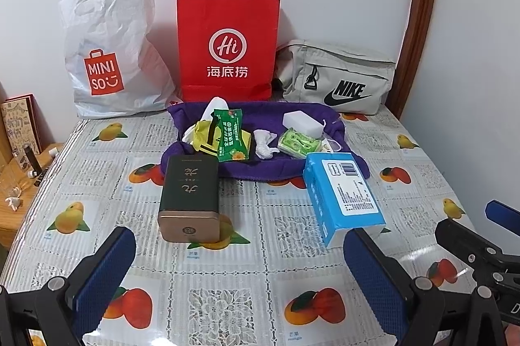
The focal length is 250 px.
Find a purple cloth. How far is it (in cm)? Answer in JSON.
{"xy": [268, 114], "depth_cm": 59.5}
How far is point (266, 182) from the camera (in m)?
0.45
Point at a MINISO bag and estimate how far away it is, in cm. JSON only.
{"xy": [111, 52], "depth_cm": 43.8}
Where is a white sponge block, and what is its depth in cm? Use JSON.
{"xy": [301, 123], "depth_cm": 51.5}
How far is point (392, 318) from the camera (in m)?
0.06
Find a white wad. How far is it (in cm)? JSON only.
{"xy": [264, 143], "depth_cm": 49.0}
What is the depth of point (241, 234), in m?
0.36
